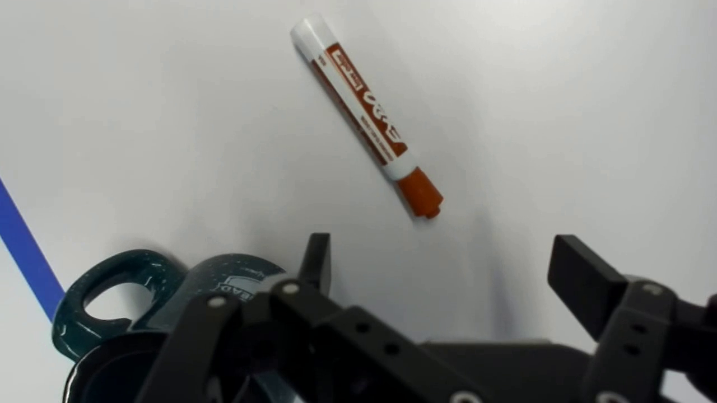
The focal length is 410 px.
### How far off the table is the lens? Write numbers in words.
Nine inches

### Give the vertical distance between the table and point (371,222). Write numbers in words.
Zero inches

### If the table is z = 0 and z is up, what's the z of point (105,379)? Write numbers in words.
Three inches

